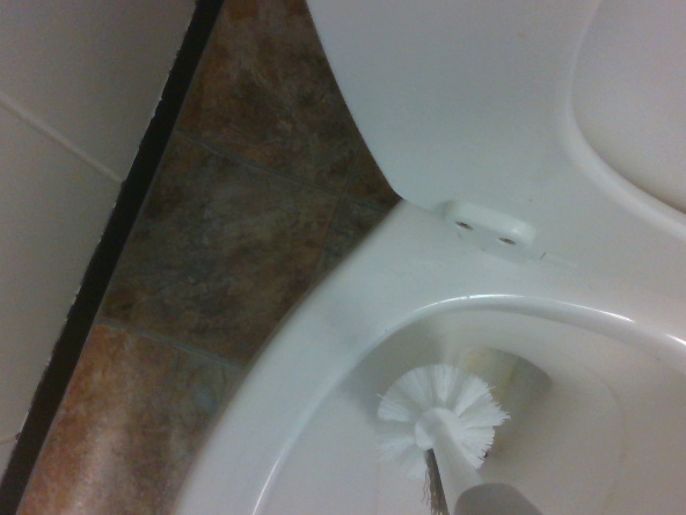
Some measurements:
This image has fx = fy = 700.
[request] Who's farther from the camera here, point (x=128, y=189) or point (x=253, y=392)?
[reply] Point (x=128, y=189).
[request] is the camera less than 100cm away from point (x=243, y=262)
Reply YES or NO.
[reply] YES.
[request] Quick one: depth of point (x=163, y=416)?
[reply] 61.3cm.
[request] Point (x=269, y=284): less than 40cm from camera? Reply YES or NO.
[reply] NO.
